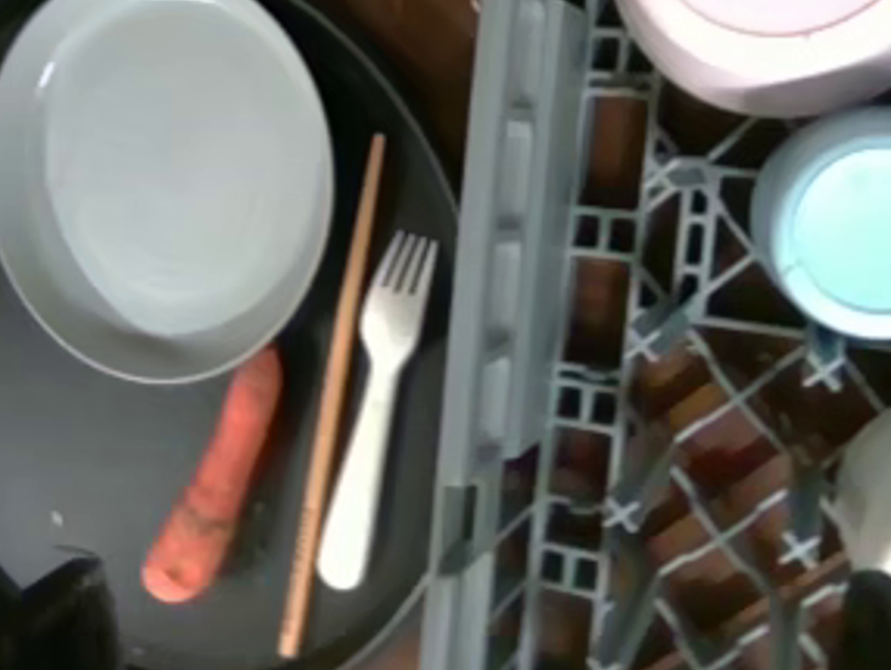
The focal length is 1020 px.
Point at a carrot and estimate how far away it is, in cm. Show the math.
Pixel: (182, 562)
Edges: (165, 599), (279, 359)
Apparent size = √((279 − 165)² + (599 − 359)²) = 266 px
Physical size ≈ 12.0 cm
Distance from the camera = focal length × physical size ÷ apparent size = 1020 × 12.0 ÷ 266 = 46.0 cm
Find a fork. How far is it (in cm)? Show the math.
Pixel: (397, 297)
Edges: (331, 583), (411, 234)
Apparent size = √((411 − 331)² + (583 − 234)²) = 358 px
Physical size ≈ 15.9 cm
Distance from the camera = focal length × physical size ÷ apparent size = 1020 × 15.9 ÷ 358 = 45.3 cm
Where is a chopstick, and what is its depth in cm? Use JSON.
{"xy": [378, 154], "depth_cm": 42.5}
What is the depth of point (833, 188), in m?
0.268
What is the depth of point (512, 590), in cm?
39.8
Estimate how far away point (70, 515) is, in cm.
50.3
